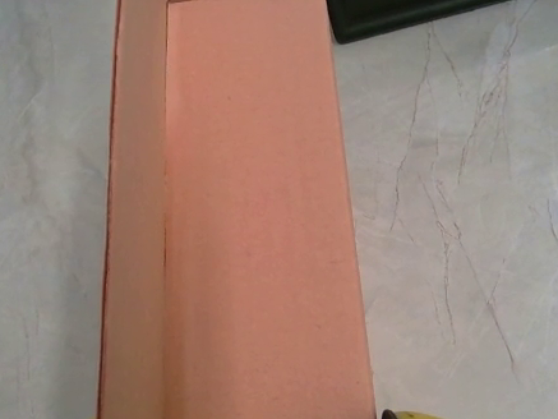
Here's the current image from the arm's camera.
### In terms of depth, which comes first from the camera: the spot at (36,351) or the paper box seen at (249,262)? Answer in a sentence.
The paper box seen at (249,262) sits closer.

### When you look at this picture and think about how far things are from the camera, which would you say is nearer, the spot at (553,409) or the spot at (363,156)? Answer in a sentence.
The closer one is the spot at (553,409).

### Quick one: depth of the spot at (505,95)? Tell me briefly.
Roughly 219 mm from the viewpoint.

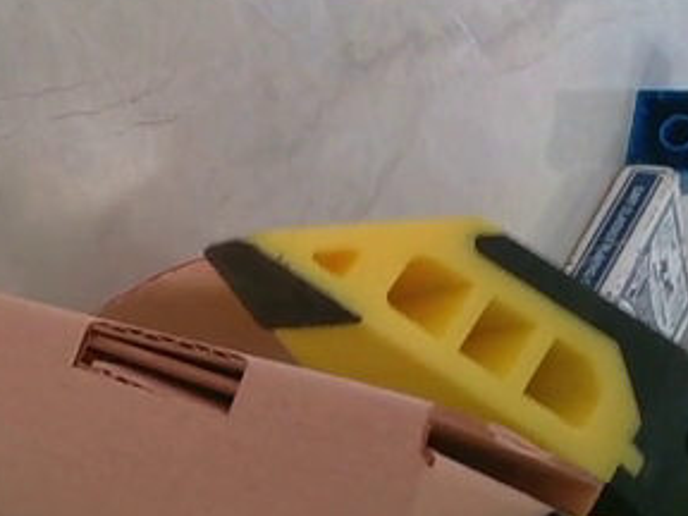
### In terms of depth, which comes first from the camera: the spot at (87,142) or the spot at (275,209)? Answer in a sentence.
The spot at (87,142) sits closer.

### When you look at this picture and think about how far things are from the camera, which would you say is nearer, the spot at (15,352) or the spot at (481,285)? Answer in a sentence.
The closer one is the spot at (15,352).

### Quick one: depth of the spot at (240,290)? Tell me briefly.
Roughly 146 mm from the viewpoint.

